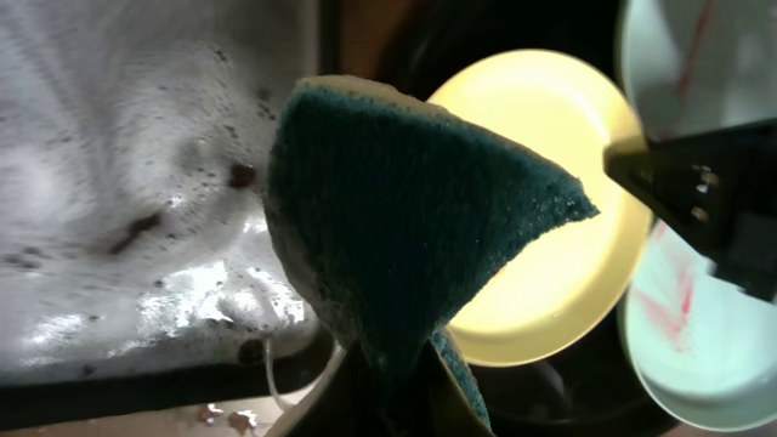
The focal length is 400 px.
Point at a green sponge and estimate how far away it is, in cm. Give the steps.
Position in the image: (401, 206)
Endpoints: (347, 348), (462, 119)
Span in pixels = √((462 − 347)² + (348 − 119)²) = 256 px
Physical span ≈ 5.6 cm
Depth = focal length × physical span ÷ span in pixels = 400 × 5.6 ÷ 256 = 8.8 cm
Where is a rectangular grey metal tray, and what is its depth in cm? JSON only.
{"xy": [123, 182], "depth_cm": 17.9}
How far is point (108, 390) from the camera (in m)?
0.182
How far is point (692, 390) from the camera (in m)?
0.311
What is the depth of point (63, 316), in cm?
18.0
